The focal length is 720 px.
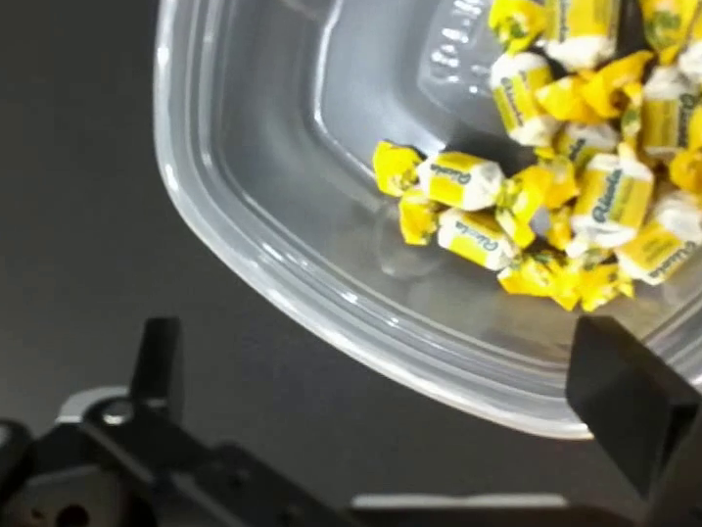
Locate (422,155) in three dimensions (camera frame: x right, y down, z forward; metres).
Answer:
(0.023, -0.036, 0.244)

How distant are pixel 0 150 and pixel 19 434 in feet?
0.85

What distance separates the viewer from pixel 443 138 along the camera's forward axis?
24.4 centimetres

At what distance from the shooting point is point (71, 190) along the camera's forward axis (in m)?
0.31

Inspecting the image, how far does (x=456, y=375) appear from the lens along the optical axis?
0.23 metres

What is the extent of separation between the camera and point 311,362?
0.959ft

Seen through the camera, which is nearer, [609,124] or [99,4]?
[609,124]

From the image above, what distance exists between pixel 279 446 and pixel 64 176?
0.507ft

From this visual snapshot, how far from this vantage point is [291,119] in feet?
0.82

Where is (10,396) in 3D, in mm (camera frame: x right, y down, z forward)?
(-191, 75, 379)

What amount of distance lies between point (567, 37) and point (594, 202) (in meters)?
0.05

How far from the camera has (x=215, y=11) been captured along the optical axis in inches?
8.37

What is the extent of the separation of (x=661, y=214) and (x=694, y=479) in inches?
5.22

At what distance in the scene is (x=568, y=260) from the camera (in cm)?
23.1

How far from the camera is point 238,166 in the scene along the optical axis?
24.2cm

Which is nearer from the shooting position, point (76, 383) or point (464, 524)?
point (464, 524)

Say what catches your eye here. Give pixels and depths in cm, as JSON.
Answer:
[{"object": "wrapped candies", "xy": [667, 113], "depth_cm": 20.8}]

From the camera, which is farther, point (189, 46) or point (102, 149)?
point (102, 149)
